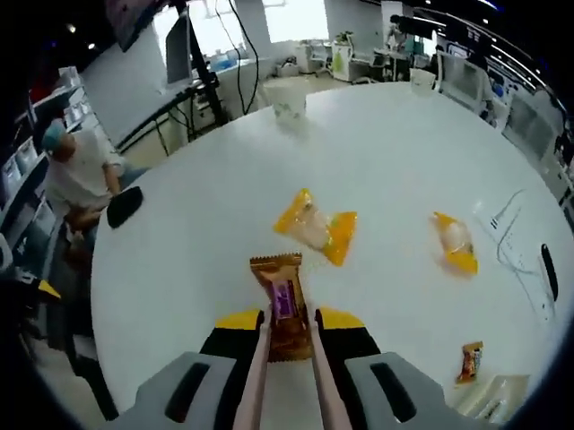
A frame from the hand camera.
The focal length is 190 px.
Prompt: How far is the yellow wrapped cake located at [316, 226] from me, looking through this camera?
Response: 0.168 m

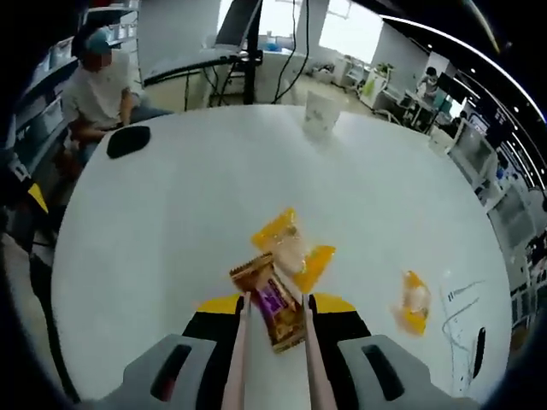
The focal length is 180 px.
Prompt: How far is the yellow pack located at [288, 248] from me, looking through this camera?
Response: 0.163 m

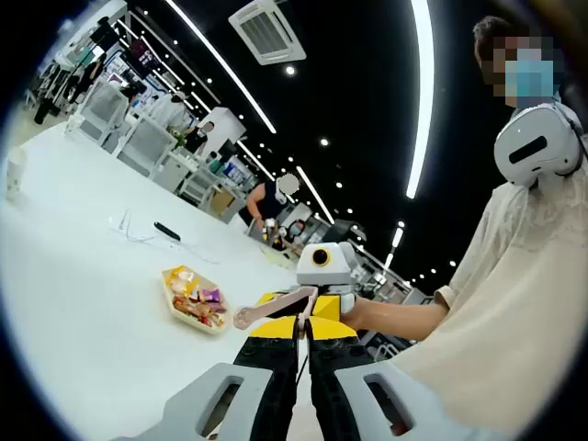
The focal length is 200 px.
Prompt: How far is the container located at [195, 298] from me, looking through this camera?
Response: 0.403 m

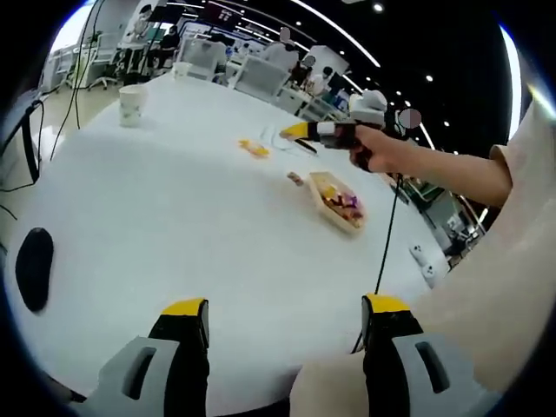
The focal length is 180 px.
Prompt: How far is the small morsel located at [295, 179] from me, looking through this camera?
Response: 0.461 m

